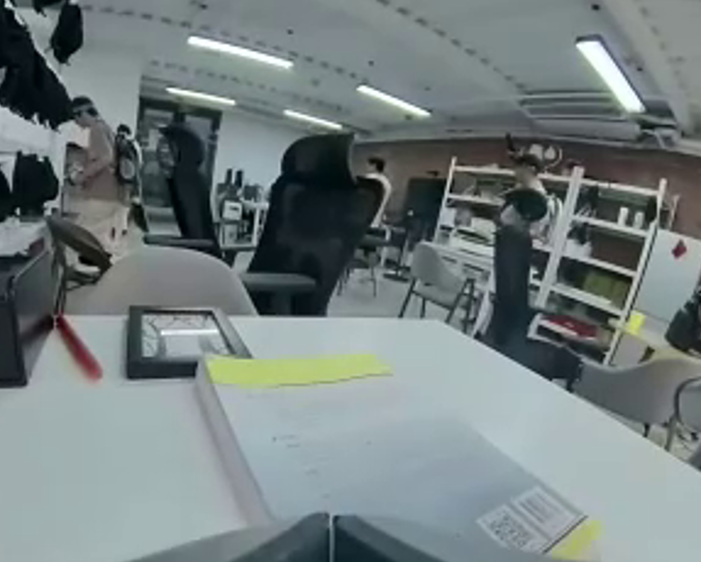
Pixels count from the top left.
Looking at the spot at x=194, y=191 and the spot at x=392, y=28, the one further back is the spot at x=392, y=28.
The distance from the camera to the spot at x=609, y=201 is 368.6 cm.
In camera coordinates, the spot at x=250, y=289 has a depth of 74.4 cm.
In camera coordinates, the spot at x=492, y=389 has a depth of 38.7 cm.
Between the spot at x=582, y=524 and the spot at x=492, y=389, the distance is 21.2 cm.
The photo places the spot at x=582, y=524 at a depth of 17.7 cm.
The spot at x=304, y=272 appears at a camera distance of 113.3 cm.
